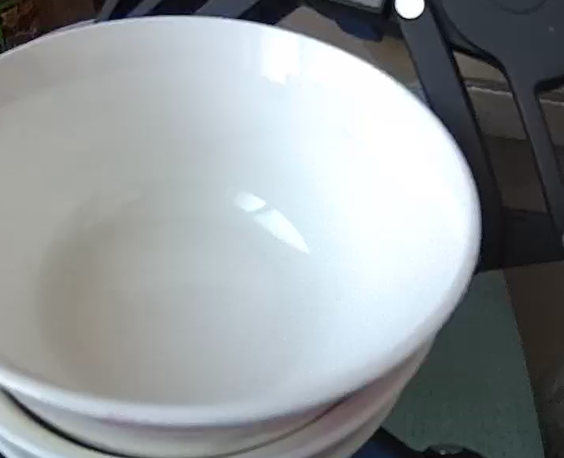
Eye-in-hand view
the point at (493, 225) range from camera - 0.127 m
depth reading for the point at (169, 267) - 0.134 m
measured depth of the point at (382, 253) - 0.117 m
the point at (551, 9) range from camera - 0.116 m
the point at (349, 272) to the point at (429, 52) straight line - 0.054 m
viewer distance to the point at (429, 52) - 0.129 m
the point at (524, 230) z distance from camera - 0.125 m
